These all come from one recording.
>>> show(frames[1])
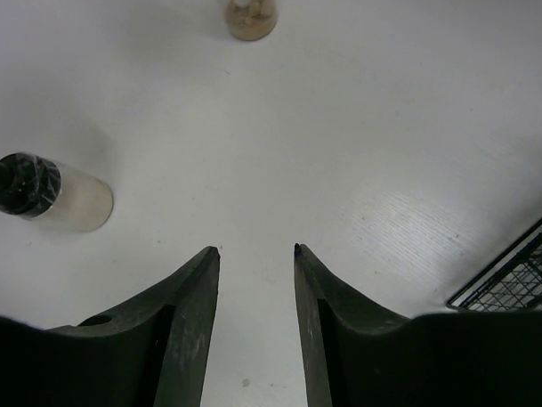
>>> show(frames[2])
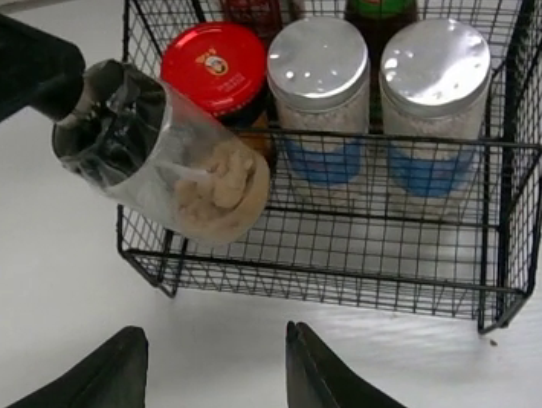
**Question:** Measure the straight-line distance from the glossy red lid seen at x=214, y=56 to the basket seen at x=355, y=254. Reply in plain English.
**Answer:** As the crow flies, the glossy red lid seen at x=214, y=56 to the basket seen at x=355, y=254 is 7.8in.

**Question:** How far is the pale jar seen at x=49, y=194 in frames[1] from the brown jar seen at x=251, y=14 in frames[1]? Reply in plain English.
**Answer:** Between the pale jar seen at x=49, y=194 in frames[1] and the brown jar seen at x=251, y=14 in frames[1], the distance is 10.9in.

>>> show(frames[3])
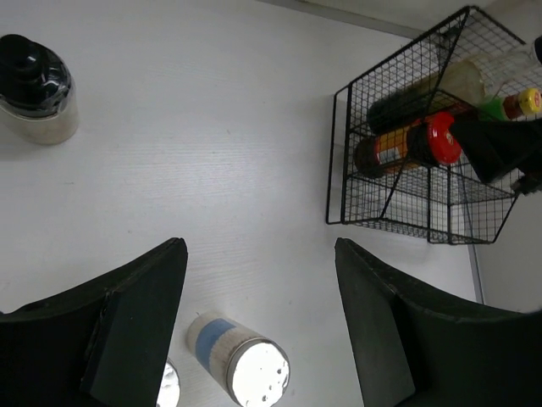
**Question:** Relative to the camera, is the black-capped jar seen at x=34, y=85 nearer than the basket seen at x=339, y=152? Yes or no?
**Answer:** yes

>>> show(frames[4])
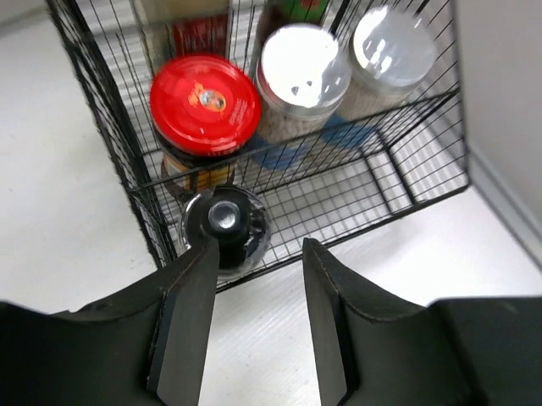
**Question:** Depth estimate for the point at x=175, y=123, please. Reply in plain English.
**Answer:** From the viewpoint of this photo, the point at x=175, y=123 is 7.5in away.

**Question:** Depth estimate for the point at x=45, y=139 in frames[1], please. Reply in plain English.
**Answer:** The scene depth at the point at x=45, y=139 in frames[1] is 17.3in.

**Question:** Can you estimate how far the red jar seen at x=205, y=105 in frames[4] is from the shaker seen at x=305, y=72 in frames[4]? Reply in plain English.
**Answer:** The vector from the shaker seen at x=305, y=72 in frames[4] to the red jar seen at x=205, y=105 in frames[4] has a length of 2.5in.

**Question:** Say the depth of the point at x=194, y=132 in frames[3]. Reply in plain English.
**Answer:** From the look of it, the point at x=194, y=132 in frames[3] is 17.0in from the camera.

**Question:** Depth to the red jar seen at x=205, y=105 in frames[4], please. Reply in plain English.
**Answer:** From the lens, the red jar seen at x=205, y=105 in frames[4] is about 7.7in away.

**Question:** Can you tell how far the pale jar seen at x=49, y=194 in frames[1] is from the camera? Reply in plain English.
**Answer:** From where the picture was taken, the pale jar seen at x=49, y=194 in frames[1] is about 12.3in away.

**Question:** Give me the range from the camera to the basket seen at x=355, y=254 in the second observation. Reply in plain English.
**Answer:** Seen from the camera, the basket seen at x=355, y=254 in the second observation lies at a depth of 19.2in.

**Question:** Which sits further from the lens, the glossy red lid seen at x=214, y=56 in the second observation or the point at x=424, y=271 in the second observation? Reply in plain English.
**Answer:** Comparing the glossy red lid seen at x=214, y=56 in the second observation and the point at x=424, y=271 in the second observation, the more distant object is the point at x=424, y=271 in the second observation.

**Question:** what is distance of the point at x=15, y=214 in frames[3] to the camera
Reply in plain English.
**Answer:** The camera sees the point at x=15, y=214 in frames[3] at a depth of 13.1in.

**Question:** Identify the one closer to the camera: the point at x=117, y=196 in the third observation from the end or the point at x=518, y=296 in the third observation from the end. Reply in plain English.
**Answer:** For the point at x=117, y=196 in the third observation from the end versus the point at x=518, y=296 in the third observation from the end, closer to the camera is the point at x=117, y=196 in the third observation from the end.

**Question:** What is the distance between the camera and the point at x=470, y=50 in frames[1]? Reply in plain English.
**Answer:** The camera sees the point at x=470, y=50 in frames[1] at a depth of 15.3in.

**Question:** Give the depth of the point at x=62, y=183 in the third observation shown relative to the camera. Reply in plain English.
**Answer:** The camera sees the point at x=62, y=183 in the third observation shown at a depth of 14.0in.

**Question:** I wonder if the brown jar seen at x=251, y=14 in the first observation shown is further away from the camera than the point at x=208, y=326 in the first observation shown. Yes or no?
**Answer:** yes

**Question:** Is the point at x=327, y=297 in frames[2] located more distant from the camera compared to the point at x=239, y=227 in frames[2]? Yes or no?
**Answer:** yes

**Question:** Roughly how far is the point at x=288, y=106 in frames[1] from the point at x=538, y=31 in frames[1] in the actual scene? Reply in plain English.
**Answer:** As the crow flies, the point at x=288, y=106 in frames[1] to the point at x=538, y=31 in frames[1] is 11.1in.

